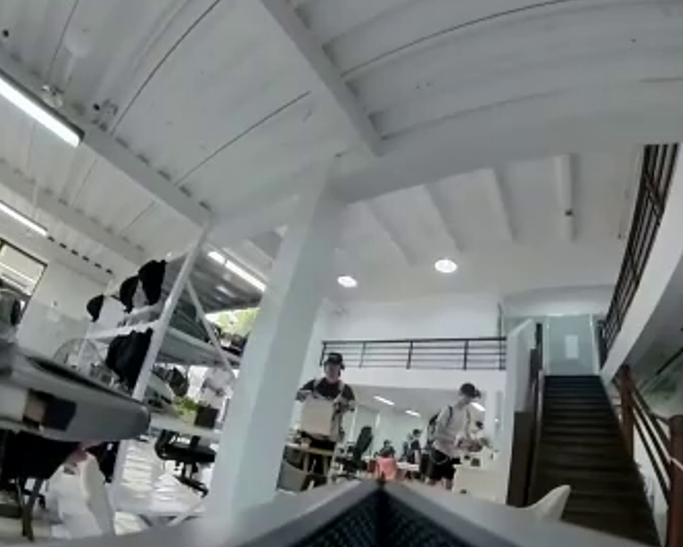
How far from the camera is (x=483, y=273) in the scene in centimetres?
686.6

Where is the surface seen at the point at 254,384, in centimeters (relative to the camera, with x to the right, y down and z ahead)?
(-42.1, 51.2, 139.3)

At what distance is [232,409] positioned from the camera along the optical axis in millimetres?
1400

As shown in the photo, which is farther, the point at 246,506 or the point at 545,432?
the point at 545,432

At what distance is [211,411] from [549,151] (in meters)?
2.333

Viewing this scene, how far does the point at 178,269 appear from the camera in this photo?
1.696 meters

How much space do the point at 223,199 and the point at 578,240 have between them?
7001 mm

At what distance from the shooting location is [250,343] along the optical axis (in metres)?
1.571

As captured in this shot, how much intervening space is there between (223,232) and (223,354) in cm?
158.3

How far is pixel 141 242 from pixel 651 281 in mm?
5917

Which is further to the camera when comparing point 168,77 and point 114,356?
point 168,77

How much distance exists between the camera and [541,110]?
51.43 inches

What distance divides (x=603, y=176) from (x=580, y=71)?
4.811m

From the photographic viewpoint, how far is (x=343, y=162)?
205.9 centimetres

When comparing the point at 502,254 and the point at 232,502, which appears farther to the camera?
the point at 502,254

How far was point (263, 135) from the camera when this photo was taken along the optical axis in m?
2.137

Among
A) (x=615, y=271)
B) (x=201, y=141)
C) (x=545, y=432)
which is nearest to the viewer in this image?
(x=201, y=141)

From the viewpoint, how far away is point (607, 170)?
4262mm

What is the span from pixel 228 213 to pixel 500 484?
3.399m

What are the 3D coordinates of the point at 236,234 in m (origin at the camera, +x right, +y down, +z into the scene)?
(-0.946, -0.365, 2.809)

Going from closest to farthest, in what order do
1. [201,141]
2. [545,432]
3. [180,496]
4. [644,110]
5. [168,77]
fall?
1. [644,110]
2. [180,496]
3. [168,77]
4. [201,141]
5. [545,432]

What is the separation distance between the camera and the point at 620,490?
1.941 m

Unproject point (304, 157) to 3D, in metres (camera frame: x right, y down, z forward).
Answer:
(-0.274, -0.832, 2.238)
